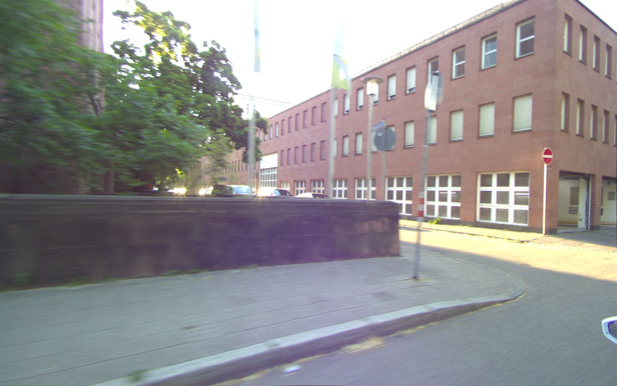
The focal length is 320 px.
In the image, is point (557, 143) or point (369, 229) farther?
point (557, 143)

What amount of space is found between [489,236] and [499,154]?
4324 mm

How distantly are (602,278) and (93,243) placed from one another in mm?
8617

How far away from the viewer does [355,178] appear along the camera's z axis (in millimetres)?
22399

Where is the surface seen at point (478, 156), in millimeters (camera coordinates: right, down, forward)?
(7756, -1716, 14634)

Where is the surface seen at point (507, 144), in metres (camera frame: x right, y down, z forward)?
(8.43, -2.07, 13.55)

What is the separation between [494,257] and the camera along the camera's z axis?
305 inches

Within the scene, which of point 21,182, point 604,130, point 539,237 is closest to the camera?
point 21,182

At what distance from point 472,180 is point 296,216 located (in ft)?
39.4

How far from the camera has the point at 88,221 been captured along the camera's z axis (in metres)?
4.30

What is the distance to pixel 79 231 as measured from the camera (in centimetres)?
427

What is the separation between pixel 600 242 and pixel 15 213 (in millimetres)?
14997

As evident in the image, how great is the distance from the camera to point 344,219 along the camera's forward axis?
6.52 m

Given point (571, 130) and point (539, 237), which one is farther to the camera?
point (571, 130)

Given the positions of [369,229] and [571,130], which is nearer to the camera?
[369,229]

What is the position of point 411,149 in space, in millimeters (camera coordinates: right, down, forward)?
(5708, -2491, 18019)

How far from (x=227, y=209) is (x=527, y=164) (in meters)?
12.8

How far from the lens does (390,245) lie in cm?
715

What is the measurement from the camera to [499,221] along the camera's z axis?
45.3 feet

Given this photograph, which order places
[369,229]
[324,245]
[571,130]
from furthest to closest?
[571,130]
[369,229]
[324,245]

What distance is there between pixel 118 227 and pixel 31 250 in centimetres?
96

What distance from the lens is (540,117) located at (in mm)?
12216

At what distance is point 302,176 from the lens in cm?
2847
